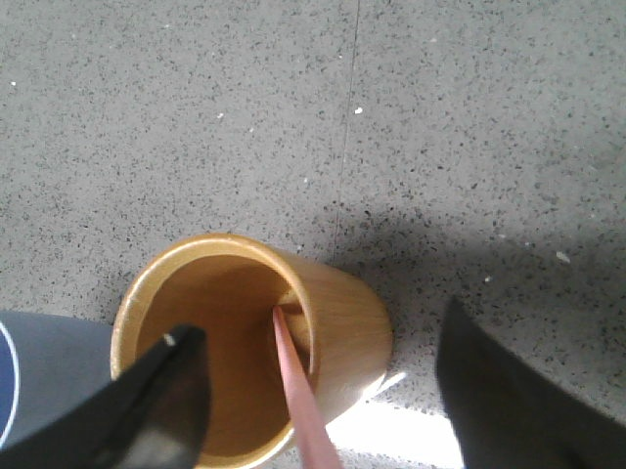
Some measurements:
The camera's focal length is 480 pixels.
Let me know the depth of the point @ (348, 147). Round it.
Around 12 inches
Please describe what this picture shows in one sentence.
Two dark, blurry gripper fingers and a pink stick-like object appear in front of an orange-yellow cup-like container on a speckled grey surface, with part of a blue container at the left edge.
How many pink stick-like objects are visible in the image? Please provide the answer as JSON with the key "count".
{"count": 1}
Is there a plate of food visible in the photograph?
No, there is not.
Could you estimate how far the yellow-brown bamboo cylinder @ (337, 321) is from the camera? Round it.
Around 7 inches
